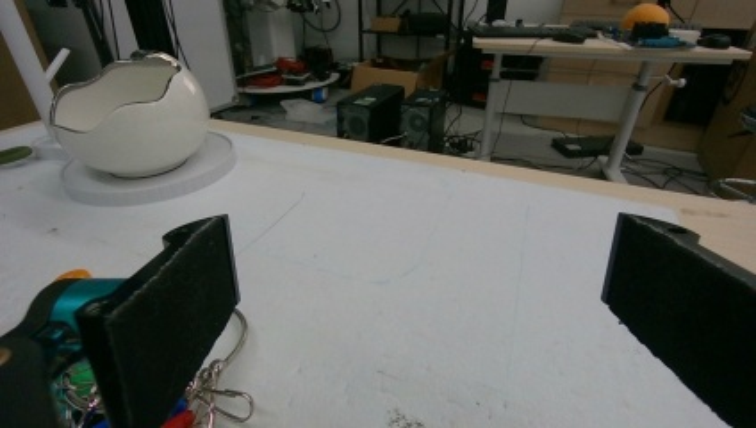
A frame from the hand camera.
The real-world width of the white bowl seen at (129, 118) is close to 12.4 centimeters.
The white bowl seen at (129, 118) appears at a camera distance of 32.2 centimeters.
